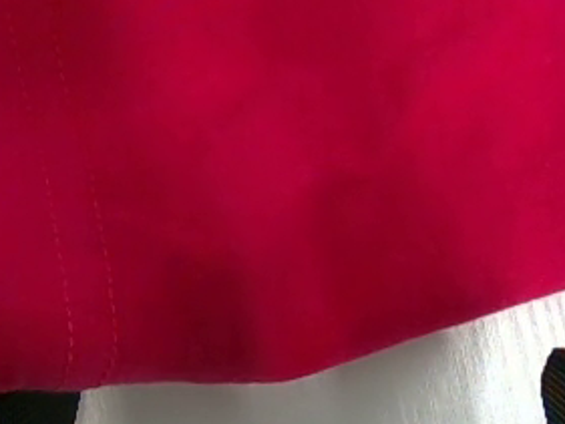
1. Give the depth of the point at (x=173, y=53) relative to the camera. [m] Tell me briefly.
Close to 0.144 m.
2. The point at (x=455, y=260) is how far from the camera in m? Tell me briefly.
The depth is 0.158 m.
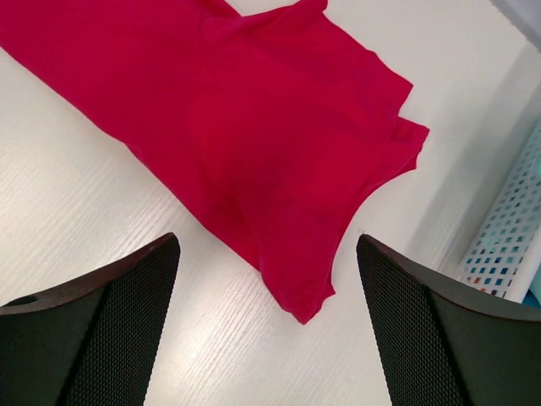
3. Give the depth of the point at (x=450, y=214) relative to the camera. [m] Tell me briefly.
Close to 0.345 m.
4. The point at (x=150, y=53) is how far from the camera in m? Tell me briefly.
The depth is 0.279 m.
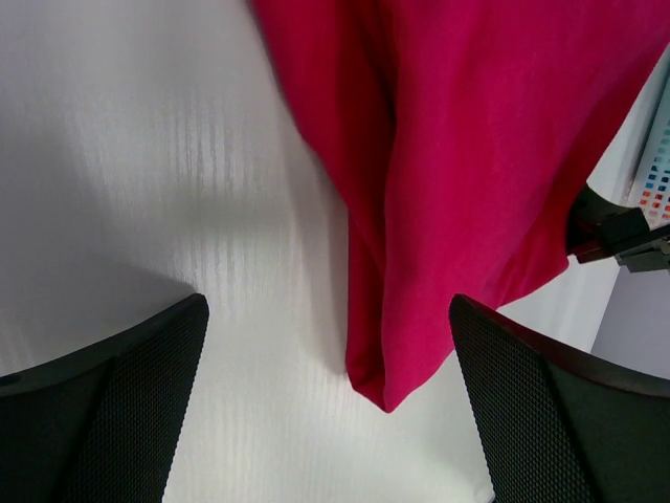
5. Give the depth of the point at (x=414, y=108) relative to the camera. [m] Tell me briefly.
Close to 0.137 m.
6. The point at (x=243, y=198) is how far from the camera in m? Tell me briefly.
The depth is 0.150 m.
